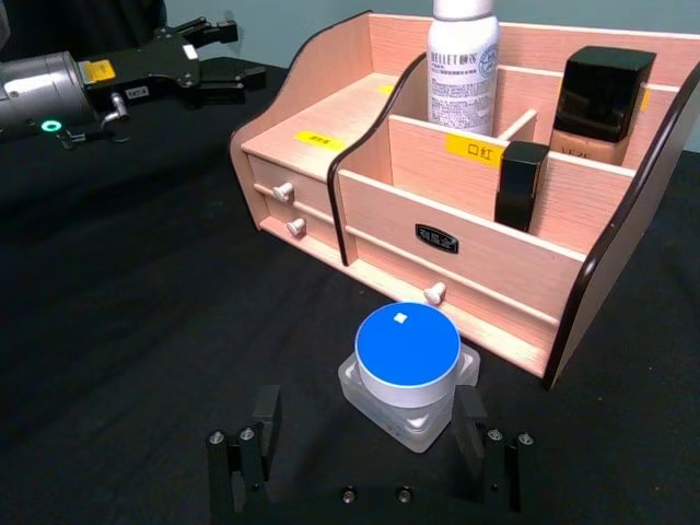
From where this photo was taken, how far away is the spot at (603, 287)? Looks like 24.6 centimetres.
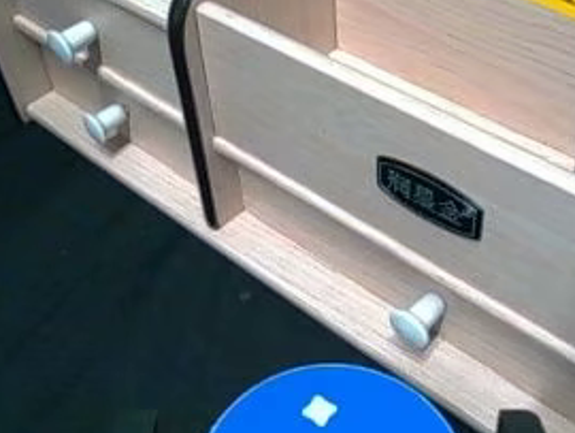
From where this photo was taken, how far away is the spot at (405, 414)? Looks like 17.1 centimetres.
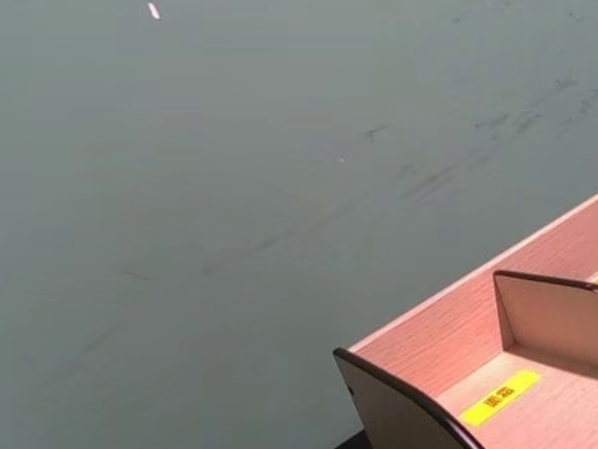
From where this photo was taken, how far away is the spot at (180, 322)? Looks like 37.9 centimetres.
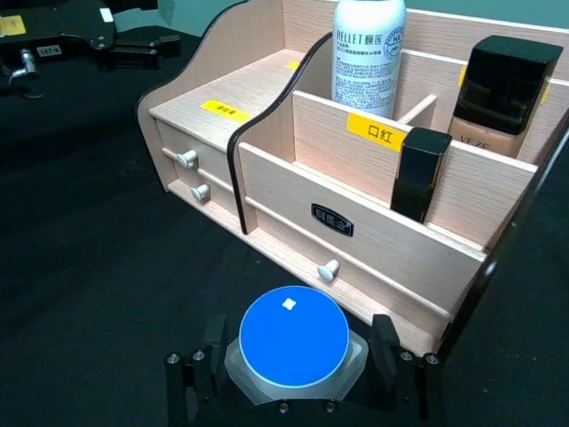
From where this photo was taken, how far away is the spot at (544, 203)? Looks like 30.2 centimetres.
